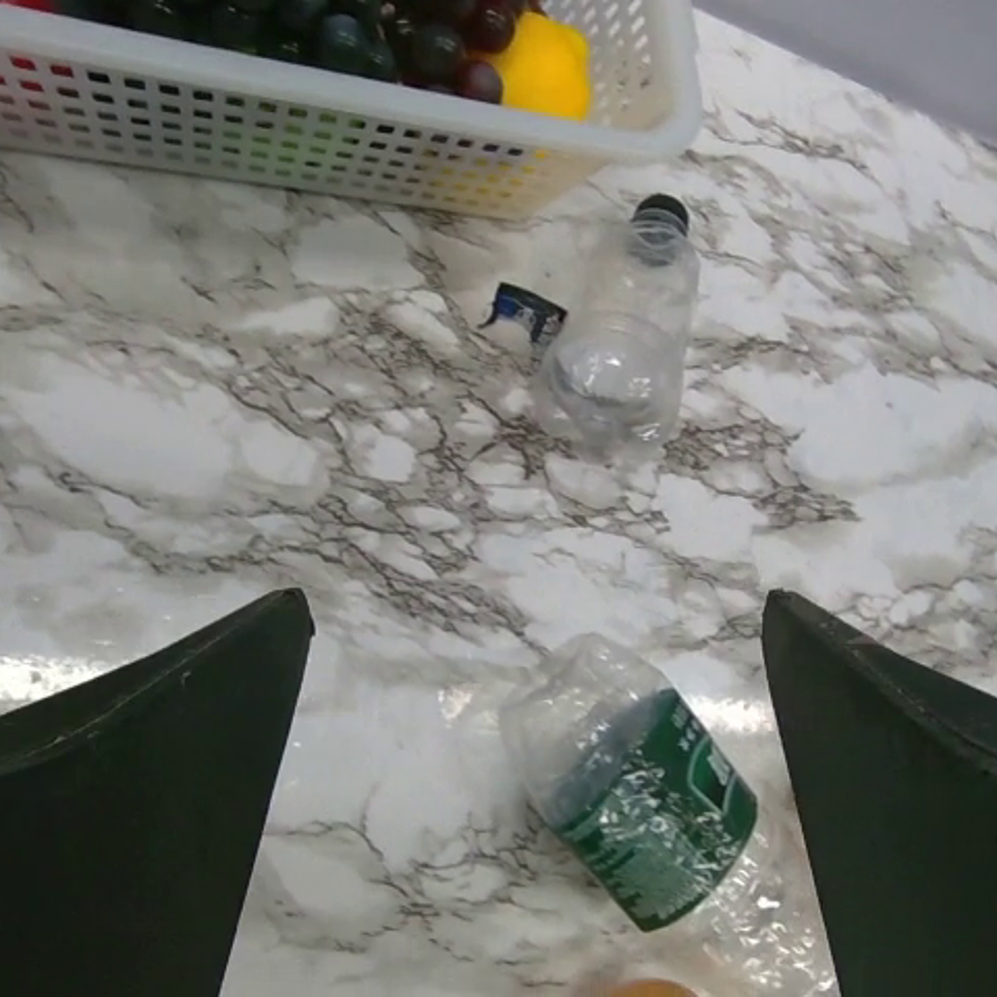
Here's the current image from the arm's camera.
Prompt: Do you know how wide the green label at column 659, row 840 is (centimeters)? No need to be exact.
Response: Looks like 7 cm.

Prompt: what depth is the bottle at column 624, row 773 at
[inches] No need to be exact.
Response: About 12 in.

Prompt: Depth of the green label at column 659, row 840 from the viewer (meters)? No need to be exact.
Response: The depth is 0.29 m.

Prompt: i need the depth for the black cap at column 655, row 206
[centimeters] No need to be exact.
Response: 42 cm.

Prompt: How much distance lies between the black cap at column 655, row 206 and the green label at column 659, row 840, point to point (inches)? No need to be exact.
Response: My estimate is 12 in.

